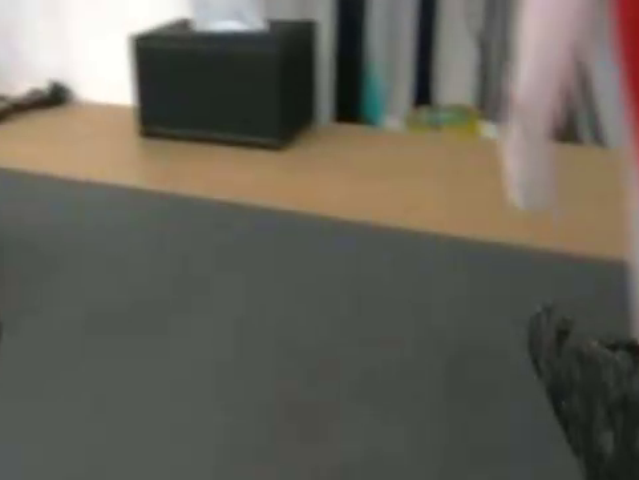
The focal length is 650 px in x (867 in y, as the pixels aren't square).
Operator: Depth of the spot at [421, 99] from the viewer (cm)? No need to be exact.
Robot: 152 centimeters.
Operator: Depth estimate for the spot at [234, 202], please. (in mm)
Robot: 640 millimeters.
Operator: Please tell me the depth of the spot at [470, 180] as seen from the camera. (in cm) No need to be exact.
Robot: 69 centimeters.
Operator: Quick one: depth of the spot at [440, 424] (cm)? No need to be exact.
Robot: 38 centimeters.
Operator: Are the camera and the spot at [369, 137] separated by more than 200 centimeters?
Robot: No.
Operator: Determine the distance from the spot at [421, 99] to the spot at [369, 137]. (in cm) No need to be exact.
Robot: 74 centimeters.
